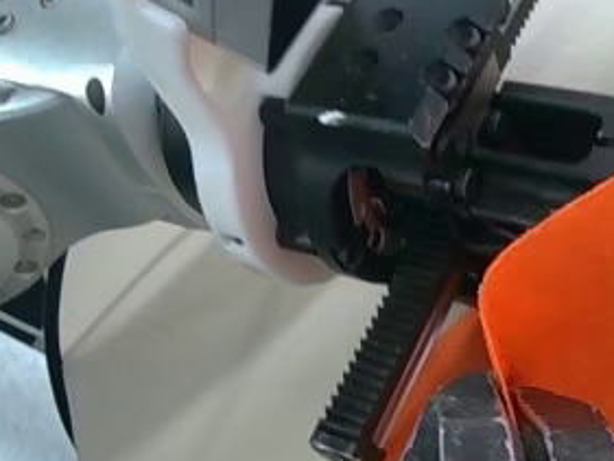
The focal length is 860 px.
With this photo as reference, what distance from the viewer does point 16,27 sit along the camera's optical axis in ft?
0.648

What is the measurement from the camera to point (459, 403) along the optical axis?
0.078 meters

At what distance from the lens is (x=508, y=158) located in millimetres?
149

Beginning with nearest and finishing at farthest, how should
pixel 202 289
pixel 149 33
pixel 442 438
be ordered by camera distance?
pixel 442 438 < pixel 149 33 < pixel 202 289

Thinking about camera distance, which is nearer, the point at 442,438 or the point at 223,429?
the point at 442,438

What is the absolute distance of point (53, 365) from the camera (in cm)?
34.6

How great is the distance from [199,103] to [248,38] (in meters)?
0.022

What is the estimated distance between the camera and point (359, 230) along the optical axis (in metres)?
0.161

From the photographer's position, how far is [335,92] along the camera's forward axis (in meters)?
0.145

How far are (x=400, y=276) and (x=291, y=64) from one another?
0.139 feet

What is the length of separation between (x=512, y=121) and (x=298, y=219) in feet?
0.143

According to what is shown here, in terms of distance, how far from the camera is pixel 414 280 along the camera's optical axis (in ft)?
0.513

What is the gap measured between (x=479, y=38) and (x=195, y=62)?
0.047 metres

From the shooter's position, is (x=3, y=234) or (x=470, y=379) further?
(x=3, y=234)

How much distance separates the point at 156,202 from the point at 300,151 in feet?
0.212

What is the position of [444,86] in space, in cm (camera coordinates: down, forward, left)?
(-2.3, 13.8, -2.2)

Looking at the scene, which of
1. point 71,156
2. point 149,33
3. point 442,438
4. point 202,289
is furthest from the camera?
point 202,289

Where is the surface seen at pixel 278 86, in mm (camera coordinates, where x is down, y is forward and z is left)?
(-25, 153, 4)

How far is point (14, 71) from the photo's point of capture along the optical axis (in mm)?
192

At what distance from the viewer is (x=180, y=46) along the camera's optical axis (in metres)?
0.138

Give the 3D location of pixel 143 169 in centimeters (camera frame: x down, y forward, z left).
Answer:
(-1.3, 19.5, 3.5)

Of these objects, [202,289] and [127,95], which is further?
[202,289]

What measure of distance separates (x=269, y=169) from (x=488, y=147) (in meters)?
0.040
